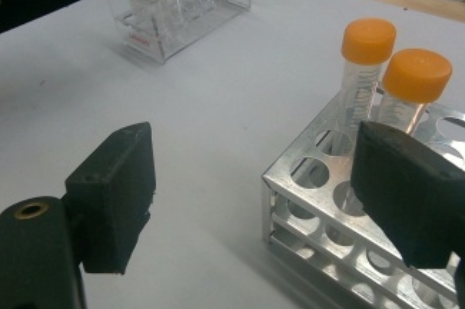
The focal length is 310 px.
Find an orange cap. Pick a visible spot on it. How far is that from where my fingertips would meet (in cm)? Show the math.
Where the fingertips would meet: at (255, 169), depth: about 11.2 cm
Orange cap: at (369, 35), depth: about 12.9 cm
Ahead = object depth - fingertip depth = 12.9 - 11.2 = 1.7 cm
Right of the fingertips: about 4.9 cm
Down from the fingertips: about -5.5 cm
Distance = sqrt(ahead^2 + right^2 + down^2) = sqrt(1.7^2 + 4.9^2 + (-5.5)^2) = 7.6 cm
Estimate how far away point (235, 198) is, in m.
0.229
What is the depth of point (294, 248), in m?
0.188
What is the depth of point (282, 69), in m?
0.325
